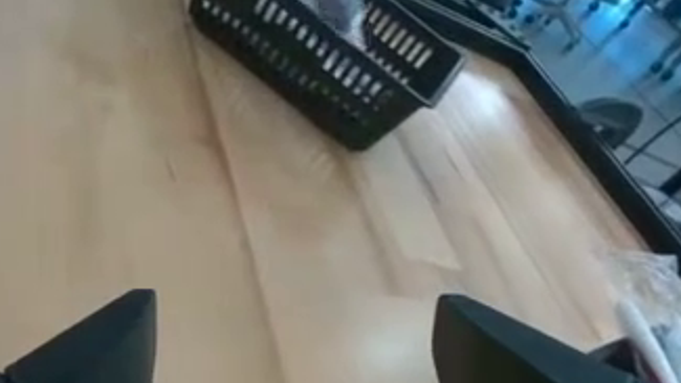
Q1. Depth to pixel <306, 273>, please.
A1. 28.7 cm.

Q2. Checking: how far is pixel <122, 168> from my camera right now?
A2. 26.5 cm.

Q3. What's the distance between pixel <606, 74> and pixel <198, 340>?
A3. 377.9 cm.

